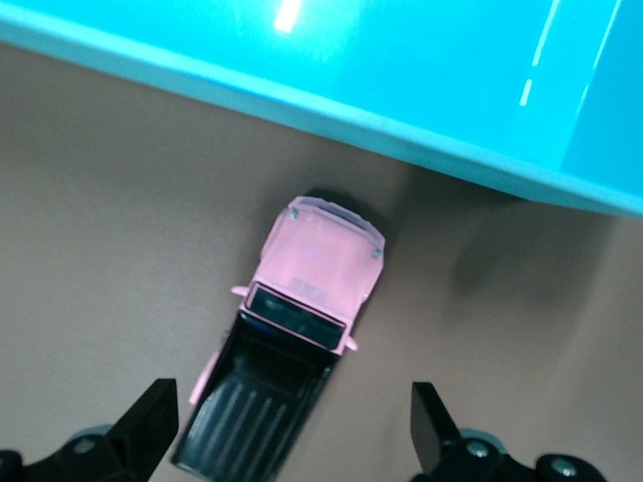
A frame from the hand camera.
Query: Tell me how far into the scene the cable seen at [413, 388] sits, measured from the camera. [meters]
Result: not in the image
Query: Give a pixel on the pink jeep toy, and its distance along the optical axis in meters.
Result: [291, 351], 0.159 metres
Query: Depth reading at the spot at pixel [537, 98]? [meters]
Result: 0.189
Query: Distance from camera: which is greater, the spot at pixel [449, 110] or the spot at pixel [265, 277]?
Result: spot at pixel [449, 110]
